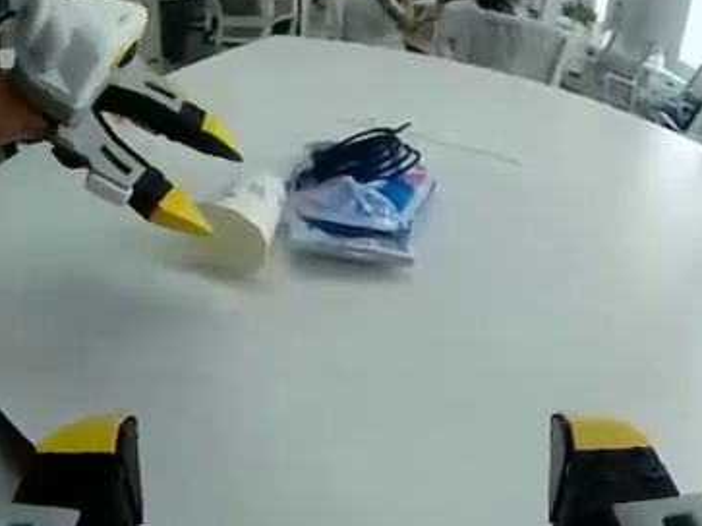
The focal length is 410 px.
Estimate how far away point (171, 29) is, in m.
3.080
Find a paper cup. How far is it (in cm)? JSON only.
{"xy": [244, 215], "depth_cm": 30.1}
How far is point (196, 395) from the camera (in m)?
0.238
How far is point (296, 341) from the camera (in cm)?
28.0
